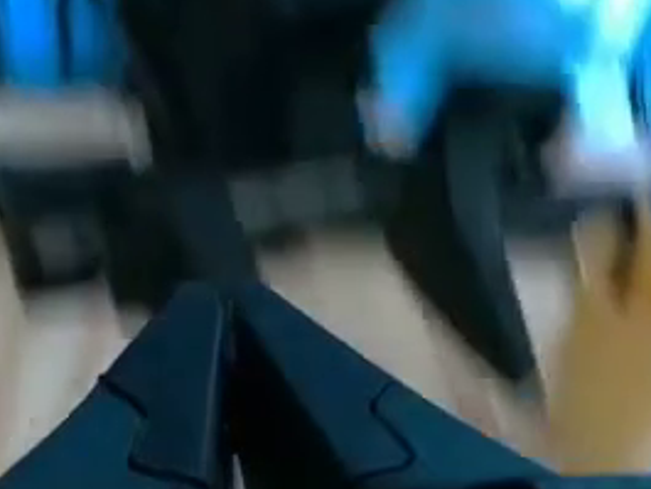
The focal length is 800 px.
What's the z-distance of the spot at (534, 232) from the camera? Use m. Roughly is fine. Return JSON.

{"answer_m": 0.60}

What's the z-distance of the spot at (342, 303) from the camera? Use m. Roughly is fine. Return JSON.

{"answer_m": 0.52}

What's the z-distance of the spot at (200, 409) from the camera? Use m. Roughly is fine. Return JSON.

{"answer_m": 0.07}

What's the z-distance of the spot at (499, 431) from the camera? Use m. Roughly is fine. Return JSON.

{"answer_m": 0.46}

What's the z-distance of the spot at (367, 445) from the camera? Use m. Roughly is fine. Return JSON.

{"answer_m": 0.07}

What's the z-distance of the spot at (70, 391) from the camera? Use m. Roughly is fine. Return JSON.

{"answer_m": 0.43}

